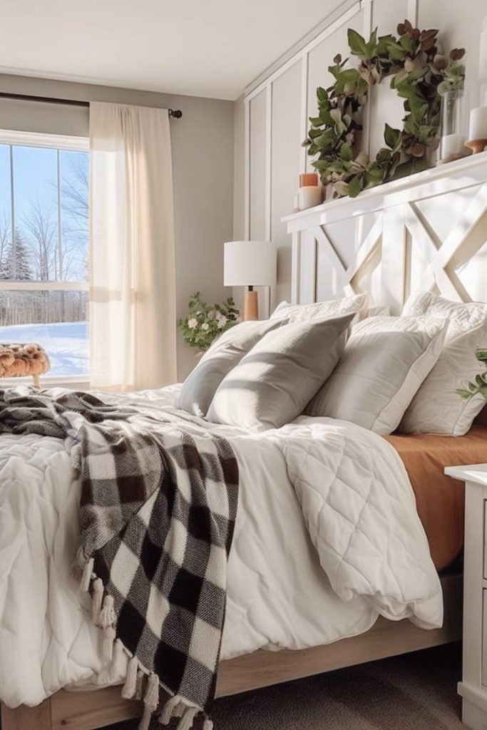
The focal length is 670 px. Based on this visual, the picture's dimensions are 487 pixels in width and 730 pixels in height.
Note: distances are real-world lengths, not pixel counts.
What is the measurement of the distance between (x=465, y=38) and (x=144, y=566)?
7.72ft

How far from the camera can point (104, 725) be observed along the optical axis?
1.48 metres

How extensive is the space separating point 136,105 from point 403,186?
8.76 ft

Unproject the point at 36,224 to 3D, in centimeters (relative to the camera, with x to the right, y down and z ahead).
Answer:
(-146, -99, 475)

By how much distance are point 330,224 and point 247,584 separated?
2.28 m

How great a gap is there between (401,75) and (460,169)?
63 cm

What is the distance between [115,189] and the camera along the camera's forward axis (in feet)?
15.2

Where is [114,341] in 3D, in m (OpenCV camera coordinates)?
(-0.90, -0.17, 4.71)

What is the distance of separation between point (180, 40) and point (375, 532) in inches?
132

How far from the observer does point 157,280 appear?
15.7 ft

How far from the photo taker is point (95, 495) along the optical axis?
54.9 inches

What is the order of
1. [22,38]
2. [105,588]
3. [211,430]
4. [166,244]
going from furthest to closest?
[166,244]
[22,38]
[211,430]
[105,588]

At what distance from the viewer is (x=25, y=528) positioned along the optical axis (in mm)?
1371

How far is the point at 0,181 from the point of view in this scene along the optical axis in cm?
466

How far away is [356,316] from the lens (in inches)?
91.2

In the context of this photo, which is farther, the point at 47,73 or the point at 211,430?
the point at 47,73

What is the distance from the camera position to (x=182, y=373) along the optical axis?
197 inches

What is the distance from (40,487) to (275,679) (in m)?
0.75

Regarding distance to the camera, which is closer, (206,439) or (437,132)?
(206,439)

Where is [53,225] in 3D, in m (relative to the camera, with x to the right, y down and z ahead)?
(-1.35, -0.99, 4.78)

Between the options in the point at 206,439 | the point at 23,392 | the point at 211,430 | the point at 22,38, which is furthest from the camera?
the point at 22,38

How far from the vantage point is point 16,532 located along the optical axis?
136 centimetres

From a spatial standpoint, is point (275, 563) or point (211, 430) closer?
point (275, 563)
